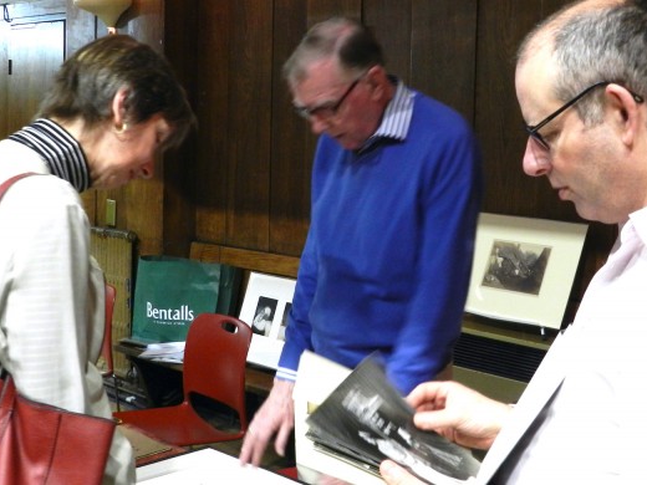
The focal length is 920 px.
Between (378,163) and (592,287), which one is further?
(378,163)

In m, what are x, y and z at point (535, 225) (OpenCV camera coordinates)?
(0.88, -0.07, 3.82)

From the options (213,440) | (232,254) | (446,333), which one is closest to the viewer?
(446,333)

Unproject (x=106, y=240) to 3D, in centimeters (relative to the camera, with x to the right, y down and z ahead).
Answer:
(-134, -1, 570)

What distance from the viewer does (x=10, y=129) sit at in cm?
667

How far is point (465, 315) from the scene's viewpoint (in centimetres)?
398

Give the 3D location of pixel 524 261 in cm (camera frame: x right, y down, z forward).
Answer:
(83, 8, 379)

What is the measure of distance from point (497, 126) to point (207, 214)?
207 cm

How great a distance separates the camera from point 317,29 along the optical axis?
2.19 meters

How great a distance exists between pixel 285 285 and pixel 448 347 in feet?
9.20

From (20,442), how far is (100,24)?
460cm

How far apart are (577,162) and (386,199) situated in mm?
925

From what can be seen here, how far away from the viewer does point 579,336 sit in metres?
1.20

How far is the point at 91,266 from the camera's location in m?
1.57

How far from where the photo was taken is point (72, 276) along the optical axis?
4.83ft

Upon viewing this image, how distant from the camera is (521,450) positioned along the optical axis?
1.27 metres

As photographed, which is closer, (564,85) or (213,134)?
(564,85)

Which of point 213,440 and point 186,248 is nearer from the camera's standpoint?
point 213,440

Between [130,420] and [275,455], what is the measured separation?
113cm

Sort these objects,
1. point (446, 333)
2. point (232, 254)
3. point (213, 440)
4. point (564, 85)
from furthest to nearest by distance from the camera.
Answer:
point (232, 254) > point (213, 440) > point (446, 333) > point (564, 85)

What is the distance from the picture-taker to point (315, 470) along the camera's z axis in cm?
205

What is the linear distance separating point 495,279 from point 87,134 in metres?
2.49

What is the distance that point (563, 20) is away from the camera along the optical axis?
1222 millimetres
